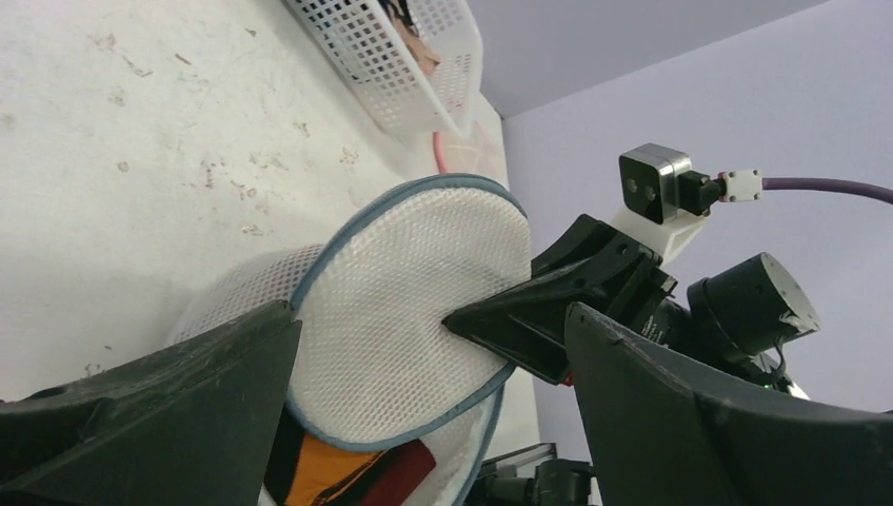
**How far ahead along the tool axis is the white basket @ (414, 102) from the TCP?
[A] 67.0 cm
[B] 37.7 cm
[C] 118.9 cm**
B

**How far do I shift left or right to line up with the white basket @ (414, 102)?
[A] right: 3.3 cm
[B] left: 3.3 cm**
B

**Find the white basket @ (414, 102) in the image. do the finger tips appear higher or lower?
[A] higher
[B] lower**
B

